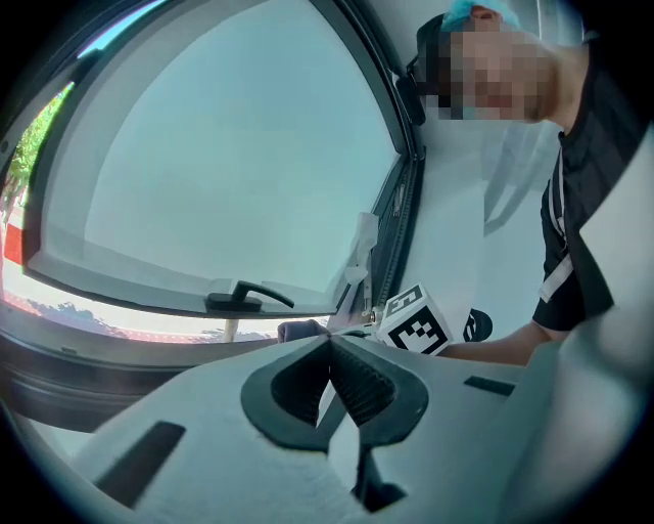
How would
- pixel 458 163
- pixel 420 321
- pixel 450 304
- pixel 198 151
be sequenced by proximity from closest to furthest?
pixel 420 321 → pixel 198 151 → pixel 450 304 → pixel 458 163

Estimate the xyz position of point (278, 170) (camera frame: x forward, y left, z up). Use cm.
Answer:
(28.2, 10.1, 18.2)

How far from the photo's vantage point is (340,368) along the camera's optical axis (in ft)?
0.293

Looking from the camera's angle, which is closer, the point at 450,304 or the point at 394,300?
the point at 394,300

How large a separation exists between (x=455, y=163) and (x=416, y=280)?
553 mm

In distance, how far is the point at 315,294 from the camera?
520 mm

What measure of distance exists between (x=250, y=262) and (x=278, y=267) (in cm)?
7.4

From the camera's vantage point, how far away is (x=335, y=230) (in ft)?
1.575

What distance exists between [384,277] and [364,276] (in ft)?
0.240

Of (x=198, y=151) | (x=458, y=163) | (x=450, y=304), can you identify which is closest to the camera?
(x=198, y=151)

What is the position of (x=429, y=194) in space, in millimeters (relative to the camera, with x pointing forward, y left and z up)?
(546, -423, 268)

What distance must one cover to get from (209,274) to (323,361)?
0.276m

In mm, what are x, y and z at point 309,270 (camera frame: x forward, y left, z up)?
(457, 56, -34)

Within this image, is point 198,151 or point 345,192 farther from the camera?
point 345,192

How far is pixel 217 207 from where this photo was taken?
0.743ft

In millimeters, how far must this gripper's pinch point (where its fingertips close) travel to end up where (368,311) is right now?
469

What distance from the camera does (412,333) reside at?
0.459ft

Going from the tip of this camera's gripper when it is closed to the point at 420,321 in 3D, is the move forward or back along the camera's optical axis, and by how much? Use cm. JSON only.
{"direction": "forward", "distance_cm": 3.0}

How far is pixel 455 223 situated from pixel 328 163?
49.2 centimetres

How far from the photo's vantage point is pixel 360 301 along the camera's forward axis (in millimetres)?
581

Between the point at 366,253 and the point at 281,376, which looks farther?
the point at 366,253

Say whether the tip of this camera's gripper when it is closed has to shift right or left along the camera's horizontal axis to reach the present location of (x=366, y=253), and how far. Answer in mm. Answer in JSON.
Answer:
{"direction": "right", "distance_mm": 132}

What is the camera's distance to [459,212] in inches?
18.19

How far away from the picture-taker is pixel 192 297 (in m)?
0.227

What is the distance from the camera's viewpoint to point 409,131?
1.421 feet

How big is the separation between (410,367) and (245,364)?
8.2 cm

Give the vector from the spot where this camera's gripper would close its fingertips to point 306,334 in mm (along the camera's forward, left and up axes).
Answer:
(87, 38, -49)
